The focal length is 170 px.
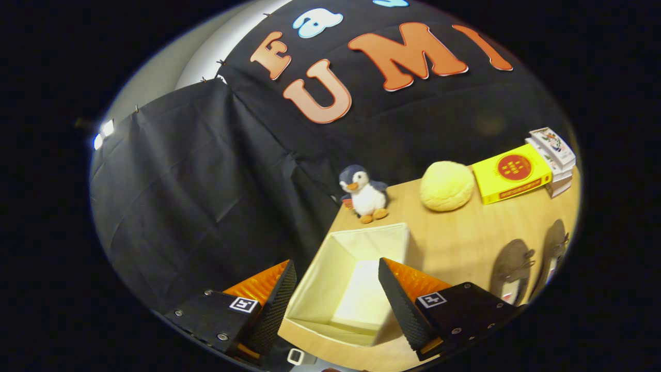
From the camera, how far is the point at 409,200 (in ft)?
1.85

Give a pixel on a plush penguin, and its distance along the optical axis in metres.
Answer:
(364, 194), 0.564 metres

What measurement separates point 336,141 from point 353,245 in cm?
58.4

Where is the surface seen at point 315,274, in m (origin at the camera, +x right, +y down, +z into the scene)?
(-0.041, 0.192, 0.307)

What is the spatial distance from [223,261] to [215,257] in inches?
1.97

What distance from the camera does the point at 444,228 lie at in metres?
0.39

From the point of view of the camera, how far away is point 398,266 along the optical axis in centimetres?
11.9

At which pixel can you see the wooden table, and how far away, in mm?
(465, 237), 324 mm

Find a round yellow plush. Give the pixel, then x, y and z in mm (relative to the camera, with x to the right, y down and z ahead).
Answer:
[446,186], at (292, -19, 377)

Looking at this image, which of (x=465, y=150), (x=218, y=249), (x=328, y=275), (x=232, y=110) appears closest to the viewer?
(x=328, y=275)

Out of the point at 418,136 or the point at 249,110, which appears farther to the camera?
the point at 249,110

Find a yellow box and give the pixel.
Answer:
(511, 173)

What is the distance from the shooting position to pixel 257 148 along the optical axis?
0.84 m

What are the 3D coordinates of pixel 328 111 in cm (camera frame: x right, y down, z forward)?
(-3.4, -40.8, 67.0)

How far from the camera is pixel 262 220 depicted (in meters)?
0.81

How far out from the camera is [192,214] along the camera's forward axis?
1.849ft

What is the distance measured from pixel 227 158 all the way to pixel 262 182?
247 millimetres

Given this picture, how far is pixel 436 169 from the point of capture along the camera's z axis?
0.43 meters

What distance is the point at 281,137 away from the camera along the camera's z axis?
0.86 meters

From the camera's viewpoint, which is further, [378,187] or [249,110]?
[249,110]

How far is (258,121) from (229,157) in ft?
0.95

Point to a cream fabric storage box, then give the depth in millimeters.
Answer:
[361,243], 367 millimeters
